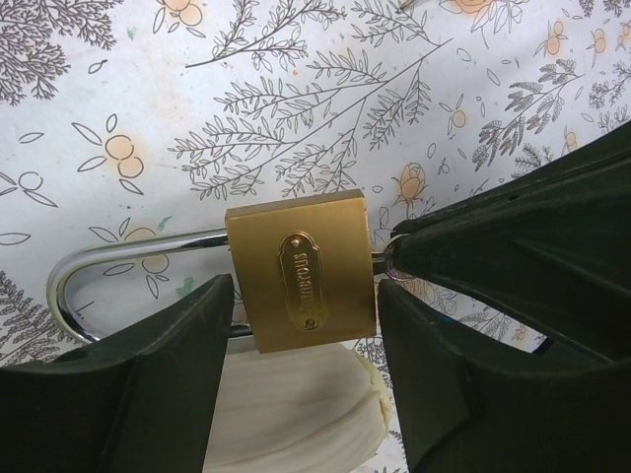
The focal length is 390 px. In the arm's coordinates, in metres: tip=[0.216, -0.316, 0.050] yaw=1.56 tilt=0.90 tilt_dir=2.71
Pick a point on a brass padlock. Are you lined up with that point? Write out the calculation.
Brass padlock: pixel (301, 250)
Where the gripper would land if lowered straight down: (304, 286)
Offset right in the picture: about -0.012 m
Offset up in the picture: about 0.016 m
Picture right, in the arm's axes = (cos(yaw), sin(yaw)) = (cos(1.56), sin(1.56)) = (0.011, 1.000)
Picture up, in the arm's axes = (-sin(yaw), cos(yaw)) = (-1.000, 0.011)
Move = offset right * picture right + offset up * picture up = -0.012 * (0.011, 1.000) + 0.016 * (-1.000, 0.011) = (-0.016, -0.012) m
Target = tip + move = (0.216, -0.316) + (-0.016, -0.012) = (0.200, -0.328) m
Distance to move = sqrt((-0.016)^2 + (-0.012)^2) = 0.02000 m
Lined up (within 0.02 m)? 0.02000 >= 0.02, so no
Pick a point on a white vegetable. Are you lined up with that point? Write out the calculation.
White vegetable: pixel (308, 409)
Where the gripper would land if lowered straight down: (304, 286)
Offset right in the picture: about -0.003 m
Offset up in the picture: about -0.045 m
Picture right, in the arm's axes = (cos(yaw), sin(yaw)) = (cos(1.56), sin(1.56)) = (0.011, 1.000)
Picture up, in the arm's axes = (-sin(yaw), cos(yaw)) = (-1.000, 0.011)
Move = offset right * picture right + offset up * picture up = -0.003 * (0.011, 1.000) + (-0.045) * (-1.000, 0.011) = (0.045, -0.003) m
Target = tip + move = (0.216, -0.316) + (0.045, -0.003) = (0.261, -0.319) m
Distance to move = sqrt(0.045^2 + (-0.003)^2) = 0.045 m
Lined up (within 0.02 m)? 0.045 >= 0.02, so no
